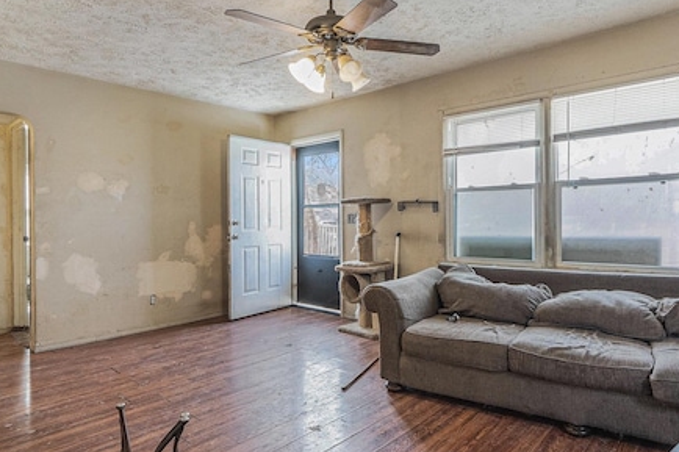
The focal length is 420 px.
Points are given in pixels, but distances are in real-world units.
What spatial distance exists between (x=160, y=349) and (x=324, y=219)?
2.39m

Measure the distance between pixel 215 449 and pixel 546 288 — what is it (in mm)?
2480

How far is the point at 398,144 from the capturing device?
4422 millimetres

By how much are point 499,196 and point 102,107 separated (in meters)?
4.06

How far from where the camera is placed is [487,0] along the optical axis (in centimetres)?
266

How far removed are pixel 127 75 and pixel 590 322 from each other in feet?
15.0

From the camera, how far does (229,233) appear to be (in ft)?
16.4

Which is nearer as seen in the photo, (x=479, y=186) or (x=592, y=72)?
(x=592, y=72)

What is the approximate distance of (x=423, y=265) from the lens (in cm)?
425

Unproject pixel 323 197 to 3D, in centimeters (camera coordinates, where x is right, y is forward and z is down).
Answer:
(-18, 546, -37)

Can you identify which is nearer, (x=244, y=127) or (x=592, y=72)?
(x=592, y=72)

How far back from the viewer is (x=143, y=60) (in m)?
3.83

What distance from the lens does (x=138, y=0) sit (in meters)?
2.80

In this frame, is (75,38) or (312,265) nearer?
(75,38)

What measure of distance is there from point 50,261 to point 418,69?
12.8 feet

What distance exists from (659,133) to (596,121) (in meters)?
0.44

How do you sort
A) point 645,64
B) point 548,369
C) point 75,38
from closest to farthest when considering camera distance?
point 548,369, point 645,64, point 75,38

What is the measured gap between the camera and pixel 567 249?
3.32m

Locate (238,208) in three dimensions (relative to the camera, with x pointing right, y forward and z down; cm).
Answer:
(-117, 508, -21)

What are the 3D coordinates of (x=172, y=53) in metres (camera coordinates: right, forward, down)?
(-1.40, 3.67, -1.47)

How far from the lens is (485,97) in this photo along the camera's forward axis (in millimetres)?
3745

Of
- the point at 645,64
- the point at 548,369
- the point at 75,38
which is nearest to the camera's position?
the point at 548,369

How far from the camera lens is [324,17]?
2329 millimetres
